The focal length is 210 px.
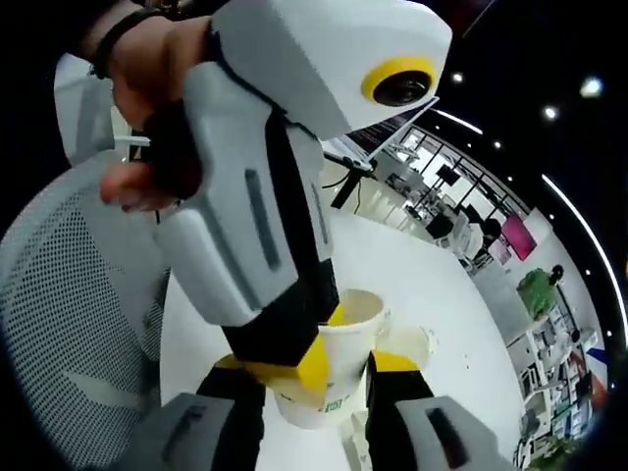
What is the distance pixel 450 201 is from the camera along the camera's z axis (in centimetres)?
380.0

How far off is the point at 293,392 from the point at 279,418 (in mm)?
142

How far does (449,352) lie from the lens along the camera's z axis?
36.1cm

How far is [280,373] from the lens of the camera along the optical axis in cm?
6.4

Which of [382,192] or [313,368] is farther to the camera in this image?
[382,192]

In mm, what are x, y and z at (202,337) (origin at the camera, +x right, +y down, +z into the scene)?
(-121, 92, 182)

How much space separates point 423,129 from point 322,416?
651.6 centimetres

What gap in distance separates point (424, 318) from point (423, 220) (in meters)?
4.08

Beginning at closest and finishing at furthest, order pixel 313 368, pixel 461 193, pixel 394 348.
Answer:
pixel 313 368, pixel 394 348, pixel 461 193

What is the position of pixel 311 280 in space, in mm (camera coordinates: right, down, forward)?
(-2, 13, 91)

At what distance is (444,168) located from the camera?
3.11 meters

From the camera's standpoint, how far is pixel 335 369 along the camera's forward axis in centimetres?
8.8

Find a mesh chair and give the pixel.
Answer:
(69, 294)

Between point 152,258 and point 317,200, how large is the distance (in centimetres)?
22.0

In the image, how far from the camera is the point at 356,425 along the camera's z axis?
18.1 centimetres

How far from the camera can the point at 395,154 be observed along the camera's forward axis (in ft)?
13.87

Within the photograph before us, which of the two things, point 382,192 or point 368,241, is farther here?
point 382,192

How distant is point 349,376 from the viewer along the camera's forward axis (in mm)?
94
